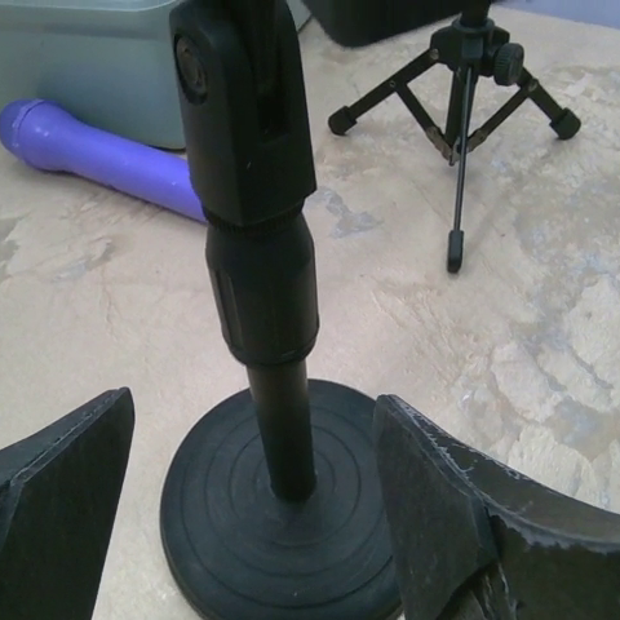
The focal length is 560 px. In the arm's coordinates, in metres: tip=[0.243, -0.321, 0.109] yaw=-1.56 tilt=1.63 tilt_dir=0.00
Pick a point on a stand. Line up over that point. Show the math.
Stand: at (274, 522)
Where the gripper would land: (252, 404)
Gap right in the image ≈ -0.003 m
Gap up in the image ≈ 0.004 m
Image right, in the arm's axes = (cos(yaw), sin(yaw)) = (cos(-1.56), sin(-1.56)) = (0.011, -1.000)
Image up, in the arm's axes = (-sin(yaw), cos(yaw)) = (1.000, 0.011)
Move = gap right × image right + gap up × image up = -0.003 × (0.011, -1.000) + 0.004 × (1.000, 0.011) = (0.004, 0.003) m
New position = tip + move = (0.243, -0.321) + (0.004, 0.003) = (0.247, -0.318) m
Length of the move = √(0.004² + 0.003²) = 0.005 m
Lined up already (within 0.02 m)? 0.005 < 0.02, so yes
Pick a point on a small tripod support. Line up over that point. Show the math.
Small tripod support: at (472, 45)
Where the gripper would land: (252, 404)
Gap right in the image ≈ 0.111 m
Gap up in the image ≈ 0.221 m
Image right, in the arm's axes = (cos(yaw), sin(yaw)) = (cos(-1.56), sin(-1.56)) = (0.011, -1.000)
Image up, in the arm's axes = (-sin(yaw), cos(yaw)) = (1.000, 0.011)
Move = gap right × image right + gap up × image up = 0.111 × (0.011, -1.000) + 0.221 × (1.000, 0.011) = (0.222, -0.109) m
New position = tip + move = (0.243, -0.321) + (0.222, -0.109) = (0.465, -0.430) m
Length of the move = √(0.222² + (-0.109)²) = 0.247 m
Lined up already (within 0.02 m)? 0.247 ≥ 0.02, so no
